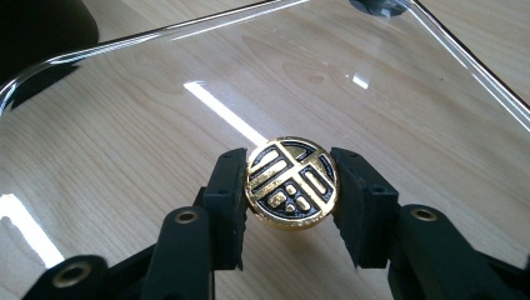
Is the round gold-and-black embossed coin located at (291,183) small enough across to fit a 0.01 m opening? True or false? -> false
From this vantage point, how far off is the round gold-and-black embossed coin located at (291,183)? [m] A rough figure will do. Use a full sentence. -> The estimated depth of the round gold-and-black embossed coin located at (291,183) from the camera is 0.09 m.
